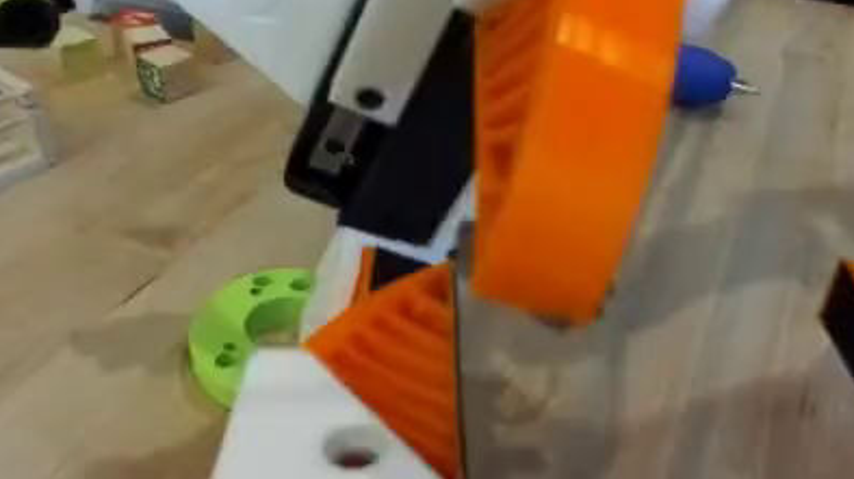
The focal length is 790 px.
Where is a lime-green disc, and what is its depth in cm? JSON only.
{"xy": [252, 321], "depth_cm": 38.4}
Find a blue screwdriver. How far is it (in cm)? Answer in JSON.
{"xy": [705, 72], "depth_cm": 61.6}
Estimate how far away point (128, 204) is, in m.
0.481
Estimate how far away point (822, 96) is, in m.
0.678
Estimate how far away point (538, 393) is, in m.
0.382
